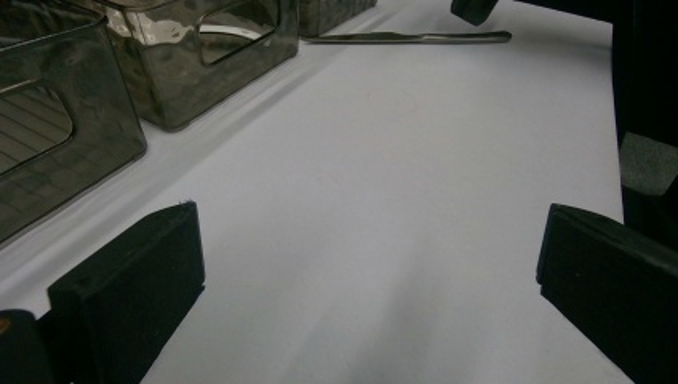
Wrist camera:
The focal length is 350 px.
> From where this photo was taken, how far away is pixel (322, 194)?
Approximately 198 mm.
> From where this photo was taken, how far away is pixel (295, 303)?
Approximately 152 mm.
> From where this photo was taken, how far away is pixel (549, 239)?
Approximately 80 mm.
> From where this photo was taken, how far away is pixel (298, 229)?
Approximately 179 mm.
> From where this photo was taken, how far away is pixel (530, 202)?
Approximately 209 mm.
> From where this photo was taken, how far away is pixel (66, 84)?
Approximately 154 mm.
